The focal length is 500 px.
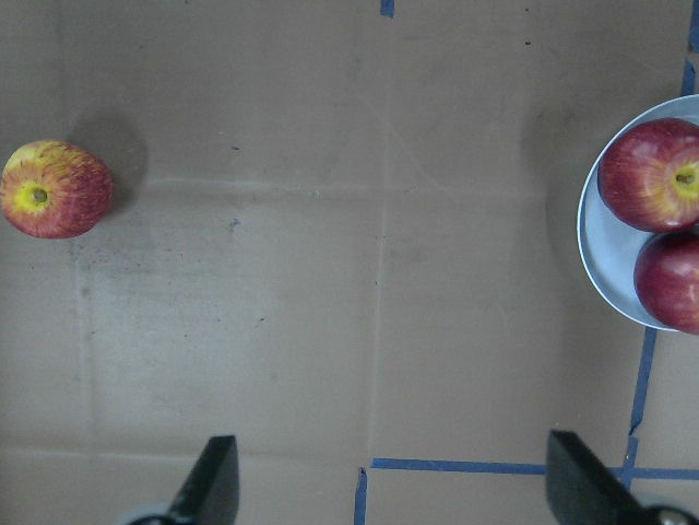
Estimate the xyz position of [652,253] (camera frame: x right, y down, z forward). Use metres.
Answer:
(0.224, -0.004, 0.381)

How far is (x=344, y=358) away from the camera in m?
0.430

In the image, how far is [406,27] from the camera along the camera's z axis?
381 mm

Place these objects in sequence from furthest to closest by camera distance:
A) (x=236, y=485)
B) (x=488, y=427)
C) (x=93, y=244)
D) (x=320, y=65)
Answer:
1. (x=488, y=427)
2. (x=93, y=244)
3. (x=320, y=65)
4. (x=236, y=485)

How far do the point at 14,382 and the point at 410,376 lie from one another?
341mm

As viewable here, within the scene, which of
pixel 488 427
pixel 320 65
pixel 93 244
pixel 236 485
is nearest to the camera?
pixel 236 485

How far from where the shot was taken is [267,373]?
432 millimetres

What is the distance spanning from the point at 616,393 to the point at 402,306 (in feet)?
0.661

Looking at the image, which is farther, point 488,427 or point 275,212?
point 488,427

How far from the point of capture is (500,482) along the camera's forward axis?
0.451 metres

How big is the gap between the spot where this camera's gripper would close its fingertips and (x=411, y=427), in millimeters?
297

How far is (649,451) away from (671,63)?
326mm

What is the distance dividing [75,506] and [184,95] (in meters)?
0.378

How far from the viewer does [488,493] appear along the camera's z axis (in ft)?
1.487

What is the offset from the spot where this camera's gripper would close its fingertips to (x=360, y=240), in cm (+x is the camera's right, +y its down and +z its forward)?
(-0.7, -7.6, 25.2)

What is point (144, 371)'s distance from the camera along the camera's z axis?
43.2cm

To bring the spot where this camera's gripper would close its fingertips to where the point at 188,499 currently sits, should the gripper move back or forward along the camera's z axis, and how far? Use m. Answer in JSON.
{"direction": "back", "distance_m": 0.048}

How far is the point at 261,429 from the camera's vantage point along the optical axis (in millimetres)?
442

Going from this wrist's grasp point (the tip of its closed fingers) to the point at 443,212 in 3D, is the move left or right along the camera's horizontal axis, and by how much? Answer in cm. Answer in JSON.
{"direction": "right", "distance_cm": 6.0}

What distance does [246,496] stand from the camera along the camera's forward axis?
1.490 feet

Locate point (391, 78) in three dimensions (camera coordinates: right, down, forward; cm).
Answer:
(2.7, -13.9, 38.8)

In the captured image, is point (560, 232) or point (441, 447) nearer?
point (560, 232)

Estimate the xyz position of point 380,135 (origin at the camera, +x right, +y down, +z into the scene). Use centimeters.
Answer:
(1.9, -9.7, 39.6)

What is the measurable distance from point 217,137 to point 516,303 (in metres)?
0.277

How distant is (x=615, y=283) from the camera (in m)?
0.406

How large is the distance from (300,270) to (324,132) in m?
0.112

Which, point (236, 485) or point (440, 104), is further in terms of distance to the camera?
point (440, 104)
